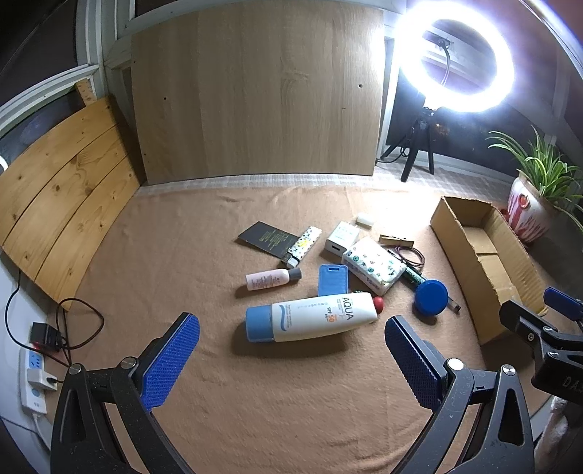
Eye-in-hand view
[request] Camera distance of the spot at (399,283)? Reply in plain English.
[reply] I'd estimate 0.29 m.
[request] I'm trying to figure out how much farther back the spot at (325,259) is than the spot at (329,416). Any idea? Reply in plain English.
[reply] Looks like 0.14 m.
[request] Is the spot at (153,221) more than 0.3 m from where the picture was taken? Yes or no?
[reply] yes
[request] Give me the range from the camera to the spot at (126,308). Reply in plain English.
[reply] Its depth is about 0.25 m.
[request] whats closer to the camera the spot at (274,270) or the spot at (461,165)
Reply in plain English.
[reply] Looks like the spot at (274,270).
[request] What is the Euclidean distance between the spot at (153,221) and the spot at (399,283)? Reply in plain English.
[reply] Straight line: 0.44 m.
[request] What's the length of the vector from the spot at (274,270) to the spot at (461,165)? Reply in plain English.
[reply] I get 0.73 m.
